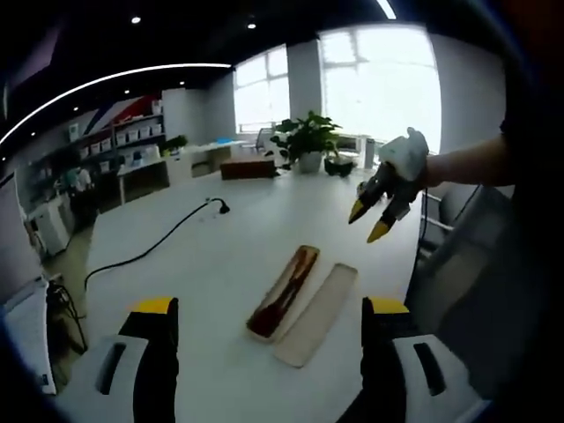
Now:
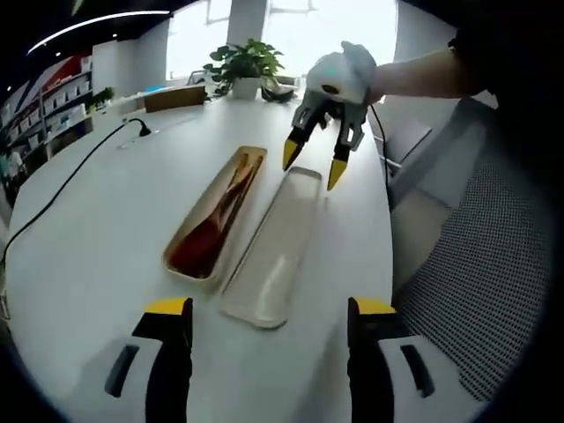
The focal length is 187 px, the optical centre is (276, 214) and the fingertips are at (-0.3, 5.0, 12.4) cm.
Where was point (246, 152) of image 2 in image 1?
[305, 249]
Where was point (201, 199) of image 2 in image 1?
[273, 288]
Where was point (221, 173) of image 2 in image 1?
[286, 269]
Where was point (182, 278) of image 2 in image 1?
[254, 336]
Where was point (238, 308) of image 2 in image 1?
[283, 353]
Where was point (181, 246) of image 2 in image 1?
[257, 317]
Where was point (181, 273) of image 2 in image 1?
[254, 333]
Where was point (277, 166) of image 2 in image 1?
[329, 257]
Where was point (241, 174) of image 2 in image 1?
[298, 271]
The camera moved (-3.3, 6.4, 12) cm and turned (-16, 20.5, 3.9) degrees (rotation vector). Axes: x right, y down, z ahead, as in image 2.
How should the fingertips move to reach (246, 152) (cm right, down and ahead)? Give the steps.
Same point in image 1: (305, 249)
Lens distortion: too large to triangulate
Depth by eye ≈ 30.0 cm
Right of the camera ≈ -5.1 cm
Down from the camera ≈ -10.5 cm
Offset = (right, down, depth) − fingertips = (-5.1, -10.5, 30.0) − (-0.3, 5.0, 12.4) = (-4.8, -15.5, 17.6) cm
Would closing now pinch that exact spot? no
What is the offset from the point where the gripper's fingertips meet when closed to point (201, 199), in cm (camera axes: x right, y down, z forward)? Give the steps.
Same point in image 1: (273, 288)
Lens distortion: too large to triangulate
Depth by eye ≈ 19.2 cm
Right of the camera ≈ -8.2 cm
Down from the camera ≈ -1.6 cm
Offset = (right, down, depth) − fingertips = (-8.2, -1.6, 19.2) − (-0.3, 5.0, 12.4) = (-7.9, -6.6, 6.8) cm
Would closing now pinch that exact spot? no
